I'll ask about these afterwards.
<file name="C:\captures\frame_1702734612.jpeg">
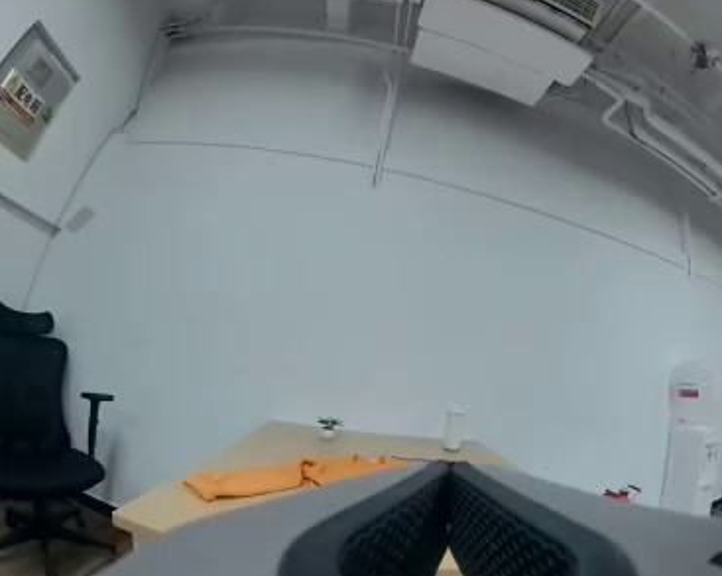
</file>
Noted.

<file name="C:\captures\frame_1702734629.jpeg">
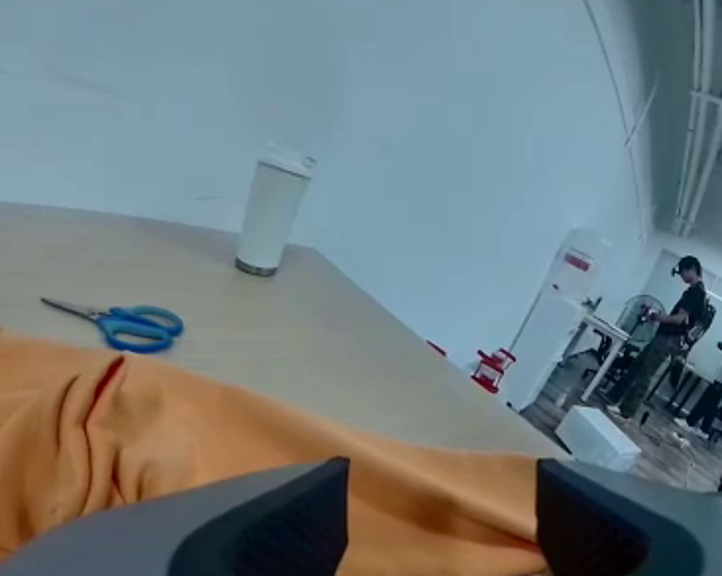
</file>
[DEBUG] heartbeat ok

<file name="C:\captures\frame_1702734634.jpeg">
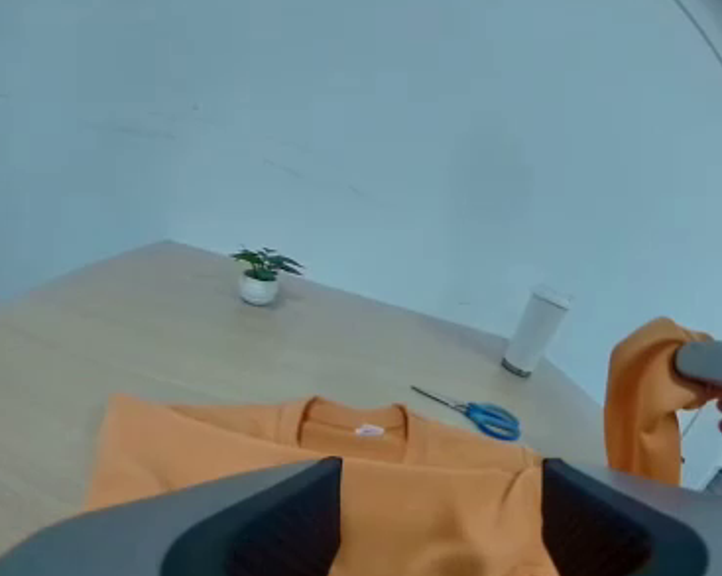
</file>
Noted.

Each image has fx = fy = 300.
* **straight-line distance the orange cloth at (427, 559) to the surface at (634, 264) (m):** 1.06
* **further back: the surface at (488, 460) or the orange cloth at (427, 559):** surface at (488, 460)
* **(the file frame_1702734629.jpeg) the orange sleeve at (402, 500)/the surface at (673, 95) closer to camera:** orange sleeve at (402, 500)
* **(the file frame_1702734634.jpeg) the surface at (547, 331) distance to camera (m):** 0.49
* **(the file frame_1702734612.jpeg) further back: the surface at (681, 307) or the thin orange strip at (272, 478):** surface at (681, 307)
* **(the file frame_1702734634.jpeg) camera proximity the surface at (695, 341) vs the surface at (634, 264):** surface at (695, 341)
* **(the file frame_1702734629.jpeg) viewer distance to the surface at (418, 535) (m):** 0.14
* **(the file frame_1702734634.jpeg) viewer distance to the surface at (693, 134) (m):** 0.58
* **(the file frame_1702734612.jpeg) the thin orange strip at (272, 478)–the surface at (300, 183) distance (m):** 1.41
